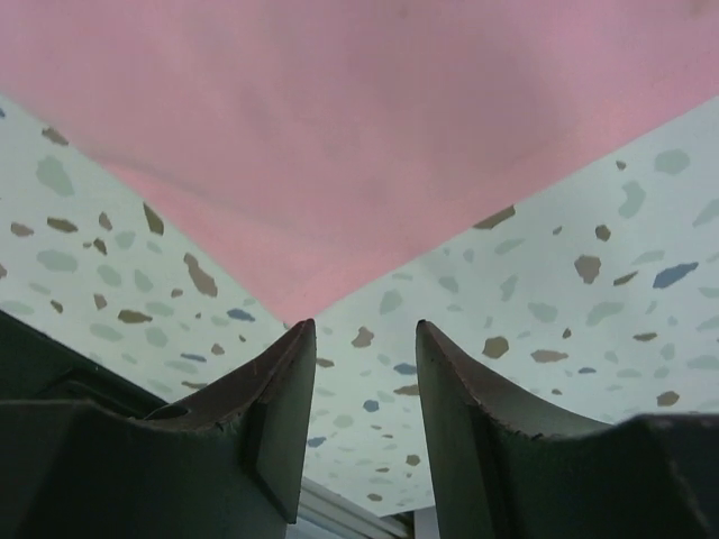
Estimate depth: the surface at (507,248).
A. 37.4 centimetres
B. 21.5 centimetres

B

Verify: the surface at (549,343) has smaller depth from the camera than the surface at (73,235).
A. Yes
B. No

B

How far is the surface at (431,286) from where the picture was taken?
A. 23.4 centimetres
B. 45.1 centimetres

A

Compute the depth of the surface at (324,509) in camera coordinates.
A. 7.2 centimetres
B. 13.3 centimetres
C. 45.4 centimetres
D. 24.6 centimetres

C

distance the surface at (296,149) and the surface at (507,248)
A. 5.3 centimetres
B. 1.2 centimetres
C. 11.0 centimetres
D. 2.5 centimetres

C

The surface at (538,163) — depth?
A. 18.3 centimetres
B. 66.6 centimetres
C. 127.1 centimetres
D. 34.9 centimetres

A

